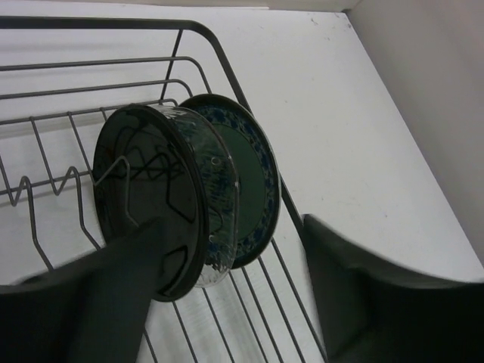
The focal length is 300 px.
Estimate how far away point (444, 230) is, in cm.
51.7
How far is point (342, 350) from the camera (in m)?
0.083
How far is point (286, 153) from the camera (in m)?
0.410
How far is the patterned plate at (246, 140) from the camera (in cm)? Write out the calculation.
Physical span: about 12.5 cm
Edges: (216, 95), (264, 247)
Span in pixels = sqrt((264 - 216)^2 + (247 - 95)^2) = 159 px
Distance = focal length * physical span / span in pixels = 300 * 12.5 / 159 = 23.6 cm
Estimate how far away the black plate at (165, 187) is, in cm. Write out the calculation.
Physical span: about 14.2 cm
Edges: (126, 106), (174, 299)
Span in pixels = sqrt((174 - 126)^2 + (299 - 106)^2) = 199 px
Distance = focal length * physical span / span in pixels = 300 * 14.2 / 199 = 21.4 cm
